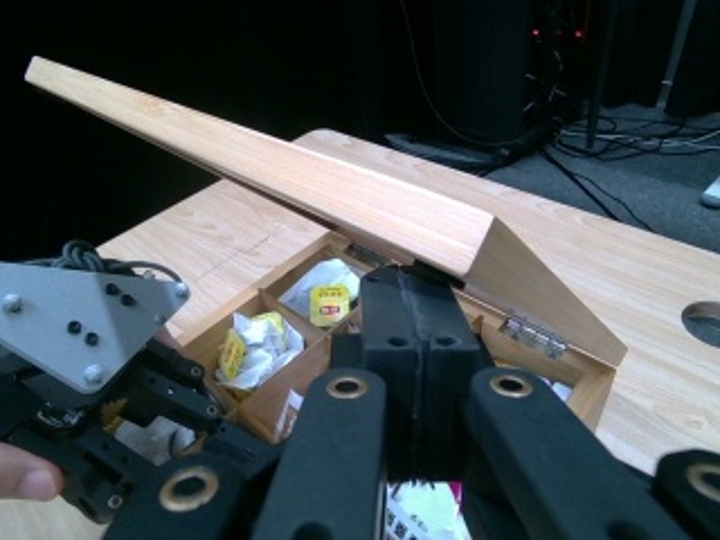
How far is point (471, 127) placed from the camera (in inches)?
66.81

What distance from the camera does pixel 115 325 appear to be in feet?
0.630

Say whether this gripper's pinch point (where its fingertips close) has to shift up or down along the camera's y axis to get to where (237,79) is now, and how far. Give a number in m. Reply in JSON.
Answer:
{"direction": "up", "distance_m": 0.475}

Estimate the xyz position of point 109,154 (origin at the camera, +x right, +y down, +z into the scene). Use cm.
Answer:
(-51.3, -23.7, 99.5)

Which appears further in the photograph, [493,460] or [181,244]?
[181,244]

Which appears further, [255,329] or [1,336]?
[255,329]

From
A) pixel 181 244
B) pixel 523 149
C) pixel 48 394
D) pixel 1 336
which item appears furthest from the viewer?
pixel 523 149

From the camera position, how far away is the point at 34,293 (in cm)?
17.3

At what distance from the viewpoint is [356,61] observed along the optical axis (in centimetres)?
151.8

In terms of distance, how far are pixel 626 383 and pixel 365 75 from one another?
1.427 metres

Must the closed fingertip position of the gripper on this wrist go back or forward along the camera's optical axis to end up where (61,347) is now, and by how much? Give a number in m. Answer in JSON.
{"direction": "forward", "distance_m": 0.061}

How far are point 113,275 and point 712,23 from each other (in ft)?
7.220

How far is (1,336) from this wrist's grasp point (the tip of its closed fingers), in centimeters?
13.8

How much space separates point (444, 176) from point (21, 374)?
1.577 feet

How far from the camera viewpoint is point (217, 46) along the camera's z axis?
44.27 inches

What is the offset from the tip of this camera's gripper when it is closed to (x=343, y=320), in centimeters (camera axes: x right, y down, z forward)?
(-2.0, 2.7, 21.6)

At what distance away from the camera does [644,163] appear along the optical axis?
1.736 meters

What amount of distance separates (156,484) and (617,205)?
1.752 m

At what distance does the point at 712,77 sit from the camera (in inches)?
71.65

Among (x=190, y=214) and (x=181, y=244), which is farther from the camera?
(x=190, y=214)

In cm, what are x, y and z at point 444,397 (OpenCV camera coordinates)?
(1.3, 2.0, 7.8)

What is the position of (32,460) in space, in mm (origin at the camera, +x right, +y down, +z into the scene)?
(-128, 74, 189)

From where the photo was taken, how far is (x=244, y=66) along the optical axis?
120.6 cm

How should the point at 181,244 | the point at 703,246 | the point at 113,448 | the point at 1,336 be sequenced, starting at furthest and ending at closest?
1. the point at 703,246
2. the point at 181,244
3. the point at 113,448
4. the point at 1,336

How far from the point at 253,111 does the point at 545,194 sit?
0.998 m

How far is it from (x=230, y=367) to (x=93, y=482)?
124 mm

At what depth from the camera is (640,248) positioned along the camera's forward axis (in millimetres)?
443
